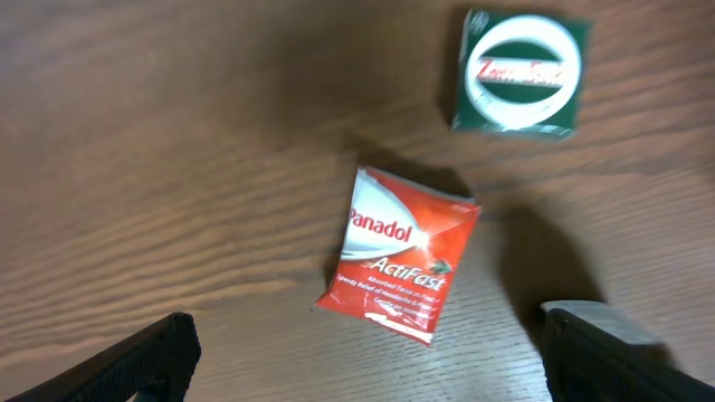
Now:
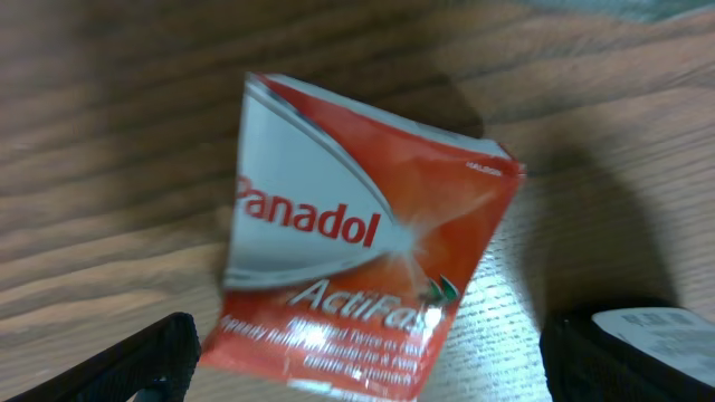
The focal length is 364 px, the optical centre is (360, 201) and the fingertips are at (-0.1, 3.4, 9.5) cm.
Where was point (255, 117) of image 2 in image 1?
[360, 184]
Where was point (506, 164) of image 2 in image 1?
[470, 207]
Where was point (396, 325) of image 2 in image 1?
[419, 284]
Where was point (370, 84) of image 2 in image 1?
[412, 171]
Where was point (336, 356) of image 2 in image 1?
[389, 299]
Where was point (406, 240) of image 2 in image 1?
[424, 239]
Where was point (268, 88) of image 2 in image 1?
[366, 172]
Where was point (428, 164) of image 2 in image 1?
[433, 206]
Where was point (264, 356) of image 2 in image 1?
[354, 296]
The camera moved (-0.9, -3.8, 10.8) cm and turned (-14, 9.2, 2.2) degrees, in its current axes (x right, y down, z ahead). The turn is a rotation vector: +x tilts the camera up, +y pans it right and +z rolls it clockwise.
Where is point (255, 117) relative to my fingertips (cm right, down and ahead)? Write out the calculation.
Match in image 1: (360, 184)
Lens distortion: small
Corrected for the turn = (360, 184) rotated by (14, -9.2, -2.2) degrees = (297, 92)
Shift in x = 297 - 255 = 42 px
Pixels from centre = 297 - 360 = -63 px
Depth = (focal length × move right - pixels from centre × move ahead) / shift = (364 × (-0.9) - (-63) × 10.8) / 42 = (-327.6 - (-680.4)) / 42 = 352.8 / 42 = 8.4 cm
Right of the camera = (x - centre x) × depth / focal length = (255 - 360) × 8.4 / 364 = -2.4 cm
Down from the camera = (y - centre y) × depth / focal length = (117 - 201) × 8.4 / 364 = -1.9 cm
Offset = (right, down, depth) - fingertips = (-2.4, -1.9, 8.4) - (-0.1, 3.4, 9.5) = (-2.3, -5.3, -1.1) cm
Between the fingers? no
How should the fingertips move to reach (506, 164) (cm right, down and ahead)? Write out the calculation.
Match in image 1: (470, 207)
Lens distortion: small
Corrected for the turn = (470, 207) rotated by (14, -9.2, -2.2) degrees = (409, 115)
Shift in x = 409 - 506 = -97 px
Pixels from centre = 409 - 360 = 49 px
Depth = (focal length × move right - pixels from centre × move ahead) / shift = (364 × (-0.9) - 49 × 10.8) / (-97) = (-327.6 - 529.2) / (-97) = -856.8 / (-97) = 8.8 cm
Right of the camera = (x - centre x) × depth / focal length = (506 - 360) × 8.8 / 364 = 3.5 cm
Down from the camera = (y - centre y) × depth / focal length = (164 - 201) × 8.8 / 364 = -0.9 cm
Offset = (right, down, depth) - fingertips = (3.5, -0.9, 8.8) - (-0.1, 3.4, 9.5) = (3.6, -4.3, -0.7) cm
Between the fingers? no
